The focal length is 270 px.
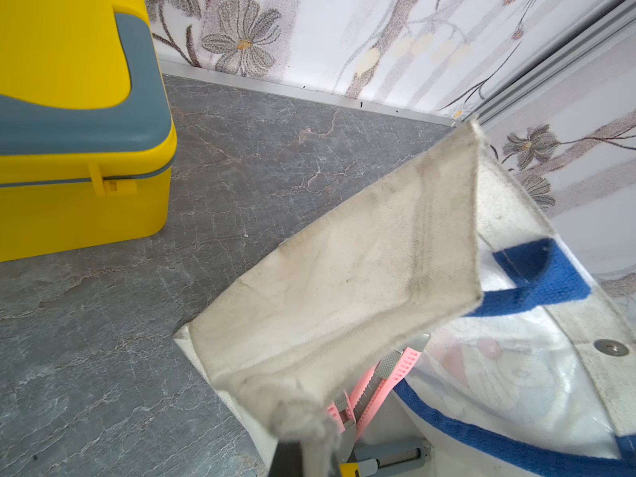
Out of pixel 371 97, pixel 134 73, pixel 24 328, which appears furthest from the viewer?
pixel 371 97

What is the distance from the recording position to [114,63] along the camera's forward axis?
0.135 metres

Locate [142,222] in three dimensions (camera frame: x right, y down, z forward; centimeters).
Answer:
(-14.3, -1.2, 21.0)

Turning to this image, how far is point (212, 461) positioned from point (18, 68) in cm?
28.5

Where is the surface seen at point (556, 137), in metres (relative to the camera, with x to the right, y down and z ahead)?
(0.498, -0.199, 0.580)

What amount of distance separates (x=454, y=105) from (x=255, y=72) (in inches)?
18.30

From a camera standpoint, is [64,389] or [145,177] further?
[64,389]

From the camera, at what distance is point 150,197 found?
17.8cm

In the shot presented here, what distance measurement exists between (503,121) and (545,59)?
0.124 metres

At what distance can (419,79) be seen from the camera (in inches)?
19.66

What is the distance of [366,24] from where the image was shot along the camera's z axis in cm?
37.6

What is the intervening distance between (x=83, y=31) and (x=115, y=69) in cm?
2.3

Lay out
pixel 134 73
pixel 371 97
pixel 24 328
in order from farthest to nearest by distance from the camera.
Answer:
pixel 371 97 → pixel 24 328 → pixel 134 73

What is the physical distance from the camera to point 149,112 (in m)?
0.137

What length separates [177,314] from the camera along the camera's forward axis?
0.237 metres

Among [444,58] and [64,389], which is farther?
[444,58]

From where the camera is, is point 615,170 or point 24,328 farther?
point 615,170

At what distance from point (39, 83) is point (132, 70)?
4.0 centimetres

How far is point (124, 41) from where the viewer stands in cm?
14.0

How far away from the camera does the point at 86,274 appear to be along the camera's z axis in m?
0.208

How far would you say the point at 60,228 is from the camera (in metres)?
0.175

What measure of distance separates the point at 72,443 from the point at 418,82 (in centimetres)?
63.6

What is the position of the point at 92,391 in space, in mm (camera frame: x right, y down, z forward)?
(-174, 110, 197)
